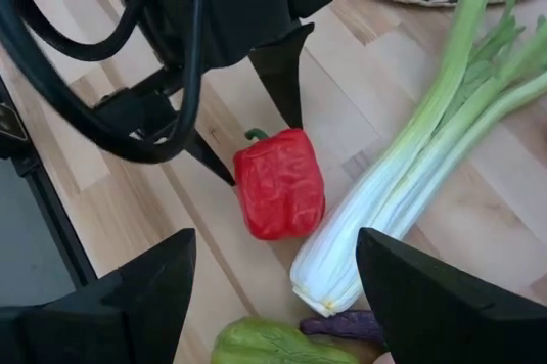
The lumpy green vegetable at (x=260, y=343) is the target. How far do I shift sideways and vertically to align, in metres?

left: 0.001 / down: 0.122

Please report the distance between the fingertips and the leek. (Unit: metres) Number only.

0.252

Distance from the jaw tips to the lumpy green vegetable at (x=260, y=343) along the approach axis, in metres? Number only.

0.075

What's the approach distance from the fingertips to the aubergine at (x=353, y=325), in metres? Number only.

0.092

